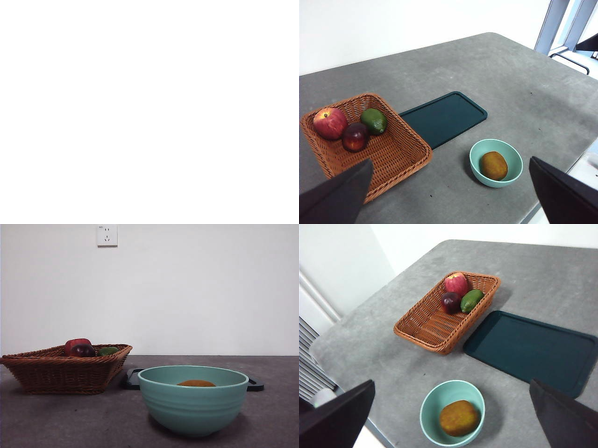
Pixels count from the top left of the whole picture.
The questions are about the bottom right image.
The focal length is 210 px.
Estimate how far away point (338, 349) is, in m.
0.687
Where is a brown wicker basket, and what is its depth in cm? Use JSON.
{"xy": [434, 324], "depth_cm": 61.8}
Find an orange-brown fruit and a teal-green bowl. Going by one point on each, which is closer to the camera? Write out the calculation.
Orange-brown fruit: pixel (459, 418), depth ~ 37.6 cm
Teal-green bowl: pixel (439, 399), depth ~ 42.3 cm
Comparison: 37.6 < 42.3
Closer to the camera: orange-brown fruit
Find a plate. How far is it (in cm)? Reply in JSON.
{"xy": [532, 347], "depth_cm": 47.6}
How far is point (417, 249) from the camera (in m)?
1.225
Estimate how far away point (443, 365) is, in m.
0.520
